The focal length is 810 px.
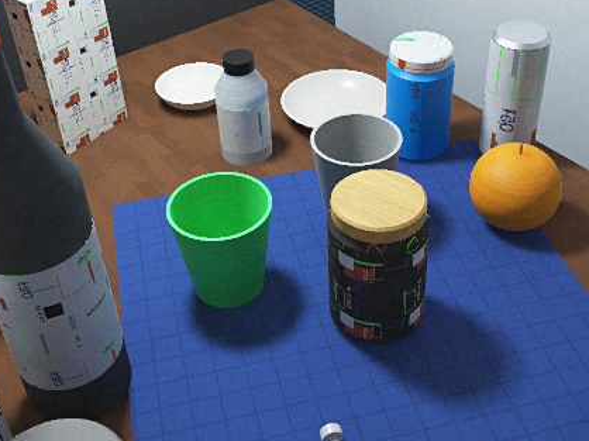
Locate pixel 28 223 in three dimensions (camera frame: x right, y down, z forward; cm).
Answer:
(-15.3, 0.1, 46.7)

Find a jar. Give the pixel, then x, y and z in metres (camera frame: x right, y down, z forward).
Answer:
(420,92), at (0.117, -0.119, 0.742)

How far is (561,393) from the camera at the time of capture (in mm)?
588

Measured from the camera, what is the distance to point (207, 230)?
683 millimetres

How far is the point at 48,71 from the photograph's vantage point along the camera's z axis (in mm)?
776

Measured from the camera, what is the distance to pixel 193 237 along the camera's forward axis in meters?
0.60

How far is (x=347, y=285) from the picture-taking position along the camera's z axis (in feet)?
1.95

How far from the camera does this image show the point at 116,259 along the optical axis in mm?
719

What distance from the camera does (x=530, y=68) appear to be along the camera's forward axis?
714 mm

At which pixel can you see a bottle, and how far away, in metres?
[31,234], 0.472 metres

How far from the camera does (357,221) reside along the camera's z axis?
1.826ft
